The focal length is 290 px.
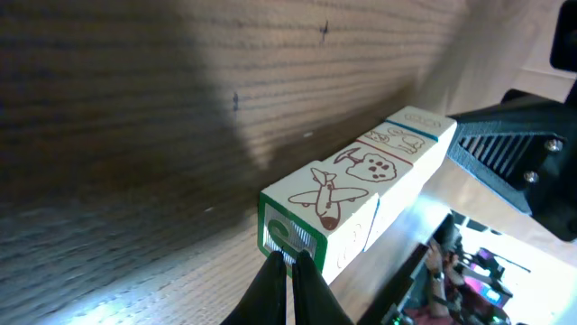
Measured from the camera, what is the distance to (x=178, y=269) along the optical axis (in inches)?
3.37

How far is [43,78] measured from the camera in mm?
45

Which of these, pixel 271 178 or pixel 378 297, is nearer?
pixel 271 178

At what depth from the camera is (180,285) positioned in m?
0.089

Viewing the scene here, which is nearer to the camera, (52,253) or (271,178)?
(52,253)

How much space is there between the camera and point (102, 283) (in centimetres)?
6.8

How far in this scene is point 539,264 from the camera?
2.278 metres

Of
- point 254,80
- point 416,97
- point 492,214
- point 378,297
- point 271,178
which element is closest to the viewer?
point 254,80

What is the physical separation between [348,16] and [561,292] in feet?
10.329

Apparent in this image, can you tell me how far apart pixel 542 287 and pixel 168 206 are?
10.336ft

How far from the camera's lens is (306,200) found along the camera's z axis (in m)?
0.096

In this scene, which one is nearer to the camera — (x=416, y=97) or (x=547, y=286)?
(x=416, y=97)

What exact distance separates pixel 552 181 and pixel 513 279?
115.45 inches

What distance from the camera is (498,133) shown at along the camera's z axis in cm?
16.6

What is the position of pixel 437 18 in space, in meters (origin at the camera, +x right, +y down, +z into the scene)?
(0.080, -0.079, 0.159)

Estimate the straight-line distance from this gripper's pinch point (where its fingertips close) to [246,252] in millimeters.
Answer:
21

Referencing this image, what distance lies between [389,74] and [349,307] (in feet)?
0.833

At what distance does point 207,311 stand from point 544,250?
3.158 feet

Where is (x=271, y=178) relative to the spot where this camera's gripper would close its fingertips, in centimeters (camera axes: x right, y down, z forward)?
(-0.6, -2.8, 0.7)

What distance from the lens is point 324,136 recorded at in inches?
4.61

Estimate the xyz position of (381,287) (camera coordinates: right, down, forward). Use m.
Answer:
(0.134, 0.183, 0.428)

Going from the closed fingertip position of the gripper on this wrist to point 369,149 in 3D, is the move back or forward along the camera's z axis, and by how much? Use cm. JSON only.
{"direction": "forward", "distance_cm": 3.4}

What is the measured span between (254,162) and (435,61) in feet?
0.504

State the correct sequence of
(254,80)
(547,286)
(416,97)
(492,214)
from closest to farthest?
(254,80)
(416,97)
(492,214)
(547,286)

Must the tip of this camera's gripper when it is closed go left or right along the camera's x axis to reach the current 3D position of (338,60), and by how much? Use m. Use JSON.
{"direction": "right", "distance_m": 0.018}

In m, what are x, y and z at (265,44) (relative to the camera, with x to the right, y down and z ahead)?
(-0.006, -0.031, 0.076)

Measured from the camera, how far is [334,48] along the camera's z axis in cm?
9.8
